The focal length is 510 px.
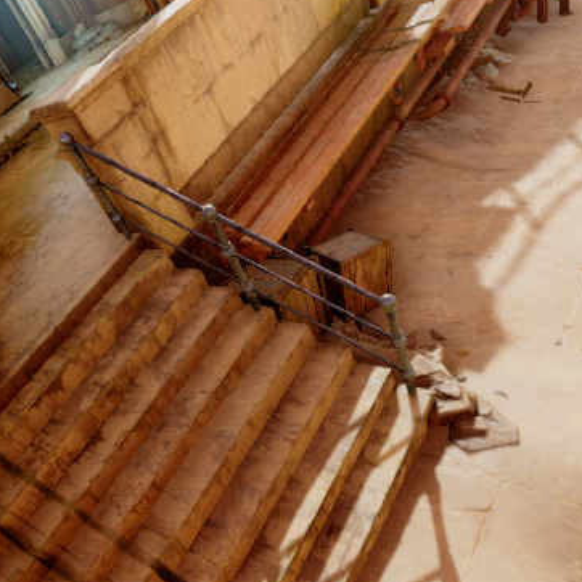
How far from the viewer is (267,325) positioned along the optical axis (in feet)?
13.7

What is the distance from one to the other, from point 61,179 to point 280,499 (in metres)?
4.94

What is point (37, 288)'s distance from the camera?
4.35m

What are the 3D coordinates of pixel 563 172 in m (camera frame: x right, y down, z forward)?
(3.12, -1.31, 7.01)

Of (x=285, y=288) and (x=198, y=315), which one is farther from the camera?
(x=285, y=288)

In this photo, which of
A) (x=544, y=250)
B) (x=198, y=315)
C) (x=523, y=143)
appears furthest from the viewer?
(x=523, y=143)

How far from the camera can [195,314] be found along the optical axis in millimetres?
4167

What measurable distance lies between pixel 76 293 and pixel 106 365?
0.72 meters

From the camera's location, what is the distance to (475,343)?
4.75 metres

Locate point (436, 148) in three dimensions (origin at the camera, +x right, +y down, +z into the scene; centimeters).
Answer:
(188, -186, 782)

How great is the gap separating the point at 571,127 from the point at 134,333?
6845 millimetres

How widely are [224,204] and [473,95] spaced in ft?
18.3

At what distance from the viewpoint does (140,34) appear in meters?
4.34

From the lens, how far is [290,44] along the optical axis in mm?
6000

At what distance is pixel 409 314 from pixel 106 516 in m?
3.31

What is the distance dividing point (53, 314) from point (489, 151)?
6.29 meters

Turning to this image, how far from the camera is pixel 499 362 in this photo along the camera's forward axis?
4519 millimetres

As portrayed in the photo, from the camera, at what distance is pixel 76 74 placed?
13.5ft

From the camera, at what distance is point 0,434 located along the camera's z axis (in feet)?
10.5

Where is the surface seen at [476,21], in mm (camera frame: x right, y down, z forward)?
(2981, -4431, 10137)

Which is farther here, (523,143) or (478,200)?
(523,143)

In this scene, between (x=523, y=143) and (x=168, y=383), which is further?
(x=523, y=143)

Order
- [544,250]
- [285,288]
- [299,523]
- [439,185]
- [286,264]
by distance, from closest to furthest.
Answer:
1. [299,523]
2. [285,288]
3. [286,264]
4. [544,250]
5. [439,185]
